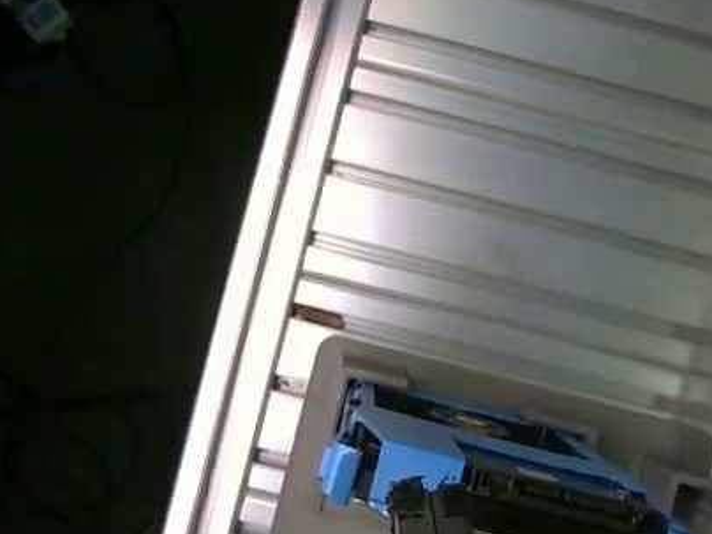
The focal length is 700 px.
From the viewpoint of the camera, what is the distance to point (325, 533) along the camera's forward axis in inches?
14.30

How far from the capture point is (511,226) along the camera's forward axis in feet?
1.236

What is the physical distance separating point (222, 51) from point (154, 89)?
13.7cm

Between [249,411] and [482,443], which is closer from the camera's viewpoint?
[482,443]

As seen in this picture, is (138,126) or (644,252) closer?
(644,252)

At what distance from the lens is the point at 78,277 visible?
3.989 feet

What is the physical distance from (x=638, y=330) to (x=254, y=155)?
3.086ft

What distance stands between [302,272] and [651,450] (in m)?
0.210

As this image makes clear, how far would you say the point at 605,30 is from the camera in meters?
0.378

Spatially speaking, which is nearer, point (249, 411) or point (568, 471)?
point (568, 471)

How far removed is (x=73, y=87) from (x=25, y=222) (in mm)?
250

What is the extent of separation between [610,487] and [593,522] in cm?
2.5

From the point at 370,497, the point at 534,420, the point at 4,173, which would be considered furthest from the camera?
the point at 4,173

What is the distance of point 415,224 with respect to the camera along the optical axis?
37.8cm

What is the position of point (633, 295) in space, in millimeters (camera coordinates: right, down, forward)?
(151, 15, 374)

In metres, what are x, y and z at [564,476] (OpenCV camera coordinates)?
(0.071, 0.071, 0.235)

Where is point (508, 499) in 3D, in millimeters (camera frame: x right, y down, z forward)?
(48, 73, 219)

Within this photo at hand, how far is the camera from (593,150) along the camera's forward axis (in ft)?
1.236

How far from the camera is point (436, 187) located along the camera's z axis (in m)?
0.378

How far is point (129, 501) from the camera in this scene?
1.213 m

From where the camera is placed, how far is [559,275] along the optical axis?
0.376 meters

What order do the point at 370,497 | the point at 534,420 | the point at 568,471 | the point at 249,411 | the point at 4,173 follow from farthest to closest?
the point at 4,173 → the point at 249,411 → the point at 534,420 → the point at 568,471 → the point at 370,497

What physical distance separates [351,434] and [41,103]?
3.860 ft
